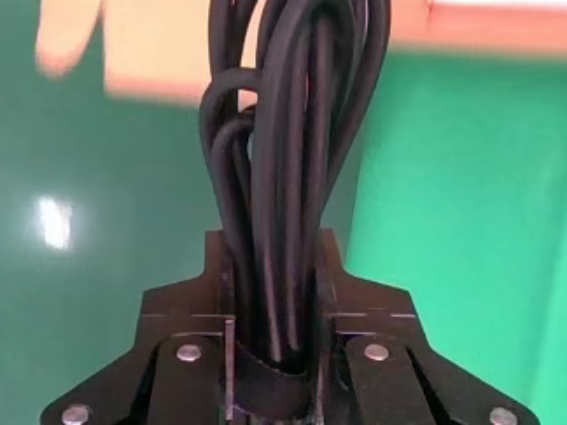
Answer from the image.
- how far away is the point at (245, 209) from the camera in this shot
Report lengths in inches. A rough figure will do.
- About 6in from the camera.
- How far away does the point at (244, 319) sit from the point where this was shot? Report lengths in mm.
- Its depth is about 153mm.
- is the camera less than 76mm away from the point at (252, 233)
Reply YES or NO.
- NO.
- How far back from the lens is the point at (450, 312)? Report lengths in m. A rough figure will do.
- 0.38m or so.
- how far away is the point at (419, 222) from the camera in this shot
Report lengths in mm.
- Approximately 392mm.
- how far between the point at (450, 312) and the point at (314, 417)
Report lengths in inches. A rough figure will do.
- I get 10in.
